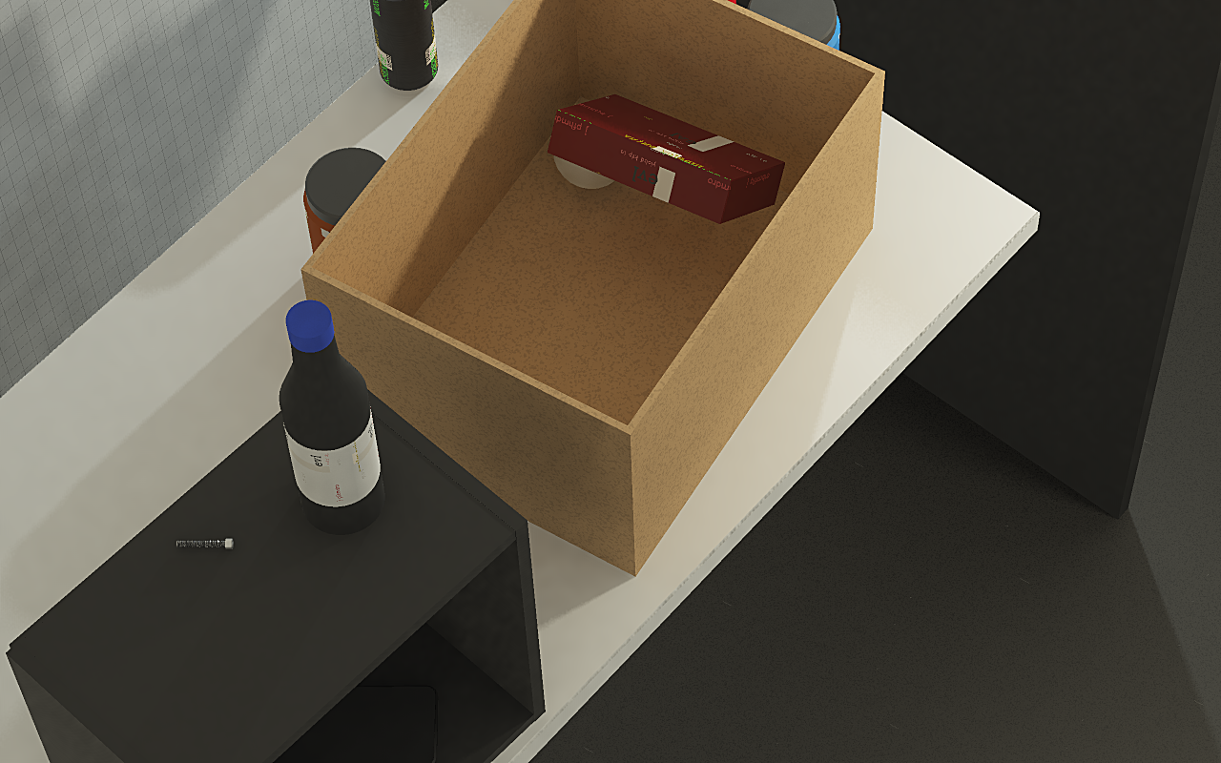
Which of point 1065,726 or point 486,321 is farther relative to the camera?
point 1065,726

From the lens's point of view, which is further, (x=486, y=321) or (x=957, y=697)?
(x=957, y=697)

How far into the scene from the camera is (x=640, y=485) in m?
2.430

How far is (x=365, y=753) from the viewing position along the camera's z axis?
2430mm

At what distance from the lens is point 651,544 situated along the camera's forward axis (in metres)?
2.530

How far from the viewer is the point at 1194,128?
9.687 ft

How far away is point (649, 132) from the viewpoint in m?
2.598

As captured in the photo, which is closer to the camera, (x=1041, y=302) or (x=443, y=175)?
(x=443, y=175)

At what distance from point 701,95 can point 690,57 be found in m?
0.047

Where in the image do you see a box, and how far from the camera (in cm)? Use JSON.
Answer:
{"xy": [666, 157], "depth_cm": 255.4}

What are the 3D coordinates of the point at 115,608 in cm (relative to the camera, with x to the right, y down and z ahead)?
(-34.6, 15.8, 218.5)

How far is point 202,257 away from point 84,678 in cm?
64.0

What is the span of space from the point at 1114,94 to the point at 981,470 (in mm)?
709

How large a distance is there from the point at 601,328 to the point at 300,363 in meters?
0.636

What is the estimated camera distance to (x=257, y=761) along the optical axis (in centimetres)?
211.8

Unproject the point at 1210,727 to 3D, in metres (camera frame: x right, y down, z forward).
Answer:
(0.657, 0.379, 3.419)

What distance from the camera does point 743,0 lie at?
132.04 inches

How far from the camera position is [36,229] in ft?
10.033
